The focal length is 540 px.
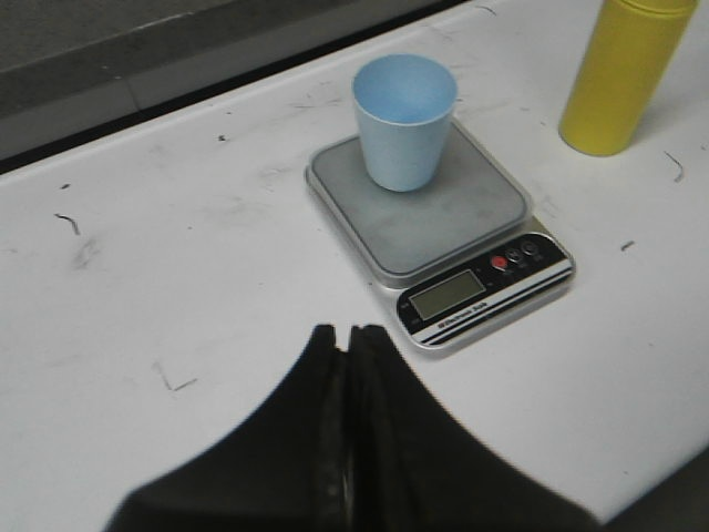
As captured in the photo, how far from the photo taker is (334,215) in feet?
1.441

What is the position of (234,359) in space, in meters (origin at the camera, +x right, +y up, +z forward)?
(-0.088, -0.086, 0.395)

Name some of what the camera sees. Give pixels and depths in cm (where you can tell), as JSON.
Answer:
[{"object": "scale", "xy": [443, 227], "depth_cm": 41.4}, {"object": "cup", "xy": [404, 121]}]

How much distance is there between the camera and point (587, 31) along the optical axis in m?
0.615

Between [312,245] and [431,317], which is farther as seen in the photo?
[312,245]

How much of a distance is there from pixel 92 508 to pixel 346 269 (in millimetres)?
232

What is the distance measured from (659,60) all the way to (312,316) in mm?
331

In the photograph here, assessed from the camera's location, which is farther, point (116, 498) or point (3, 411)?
point (3, 411)

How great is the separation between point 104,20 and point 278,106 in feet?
0.552

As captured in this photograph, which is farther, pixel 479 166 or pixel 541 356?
pixel 479 166

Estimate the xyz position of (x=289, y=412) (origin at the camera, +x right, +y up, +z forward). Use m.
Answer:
(-0.010, -0.025, 0.081)

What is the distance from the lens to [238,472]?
2.48 inches

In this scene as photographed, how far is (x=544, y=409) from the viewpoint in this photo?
0.369 meters

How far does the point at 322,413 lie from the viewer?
0.265 feet

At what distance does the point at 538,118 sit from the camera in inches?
21.12

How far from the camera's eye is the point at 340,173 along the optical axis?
0.447 m

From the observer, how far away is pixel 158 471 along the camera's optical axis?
352mm

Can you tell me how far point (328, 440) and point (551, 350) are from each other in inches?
13.96
